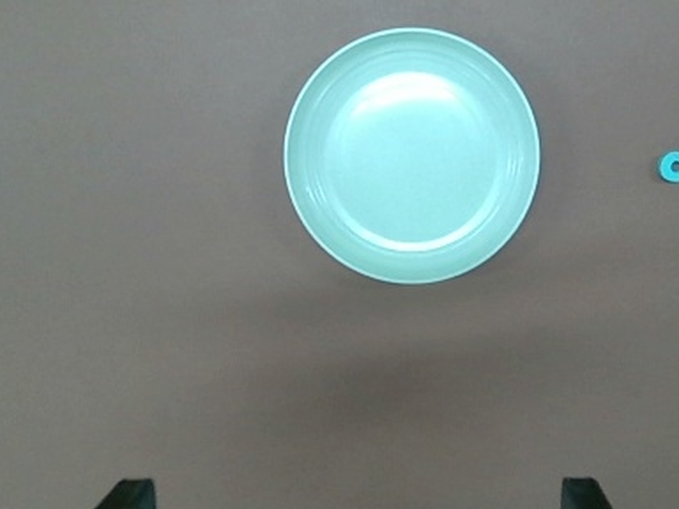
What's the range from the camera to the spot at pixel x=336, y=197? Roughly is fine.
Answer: Looks like 55 cm.
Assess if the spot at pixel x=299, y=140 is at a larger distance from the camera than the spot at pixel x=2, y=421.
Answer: No
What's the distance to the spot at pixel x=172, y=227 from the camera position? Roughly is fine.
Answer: Somewhere near 58 cm.
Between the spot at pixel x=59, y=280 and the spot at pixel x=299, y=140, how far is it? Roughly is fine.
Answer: I'd say 24 cm.
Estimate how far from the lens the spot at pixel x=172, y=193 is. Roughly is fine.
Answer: Depth: 58 cm.
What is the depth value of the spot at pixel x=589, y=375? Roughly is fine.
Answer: 57 cm.
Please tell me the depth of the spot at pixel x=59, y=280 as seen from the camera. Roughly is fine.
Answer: The spot at pixel x=59, y=280 sits about 60 cm away.
